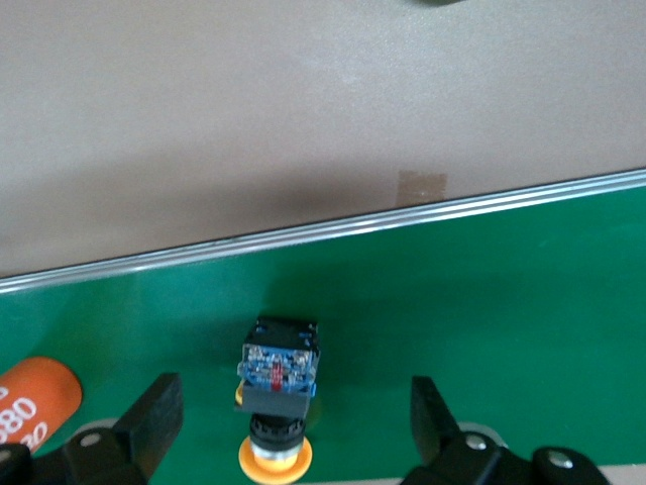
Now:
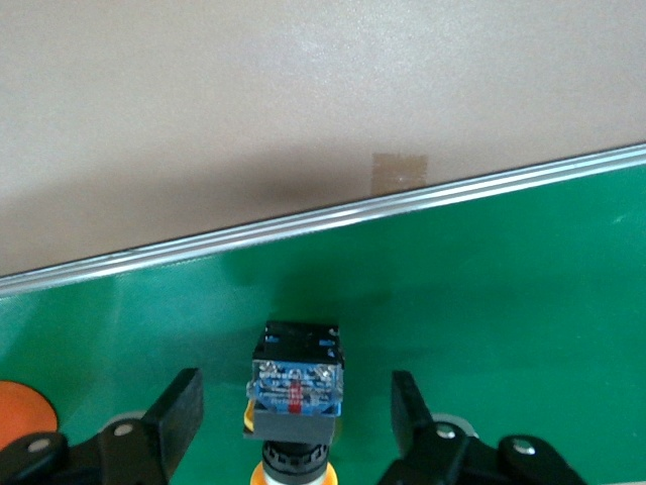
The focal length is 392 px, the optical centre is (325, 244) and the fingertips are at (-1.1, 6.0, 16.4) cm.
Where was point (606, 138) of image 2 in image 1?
[604, 164]
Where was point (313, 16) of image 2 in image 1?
[353, 54]
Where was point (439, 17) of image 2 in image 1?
[461, 58]
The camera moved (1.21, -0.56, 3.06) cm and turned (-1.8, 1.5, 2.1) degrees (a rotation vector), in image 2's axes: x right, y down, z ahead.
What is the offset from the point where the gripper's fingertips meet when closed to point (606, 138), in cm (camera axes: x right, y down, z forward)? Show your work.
Same point in image 1: (604, 164)
Lens distortion: small, but there's too little parallax to triangulate reliably
Depth ~ 19.8 cm
Right of the camera ~ 14.4 cm
Down from the camera ~ -5.4 cm
From the fingertips = (right, down, depth) - fingertips = (14.4, -5.4, 19.8) - (-1.1, 6.0, 16.4) = (15.5, -11.4, 3.4) cm
Between the fingers? no
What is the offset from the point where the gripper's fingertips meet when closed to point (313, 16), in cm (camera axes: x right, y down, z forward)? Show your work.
Same point in image 1: (353, 54)
Lens distortion: small
Corrected for the turn = (353, 54) rotated by (1.8, -1.5, -2.1) degrees = (336, 38)
Shift in x = 336 - 313 = 23 px
Pixels from centre = 336 - 325 = 11 px
Depth = (focal length * move right - pixels from centre * move ahead) / shift = (392 * 1.21 - 11 * 3.06) / 23 = (474.32 - 33.66) / 23 = 440.66 / 23 = 19.2 cm
Right of the camera = (x - centre x) * depth / focal length = (313 - 325) * 19.2 / 392 = -0.6 cm
Down from the camera = (y - centre y) * depth / focal length = (16 - 244) * 19.2 / 392 = -11.2 cm
From the fingertips = (right, down, depth) - fingertips = (-0.6, -11.2, 19.2) - (-1.1, 6.0, 16.4) = (0.5, -17.2, 2.8) cm
Between the fingers? no
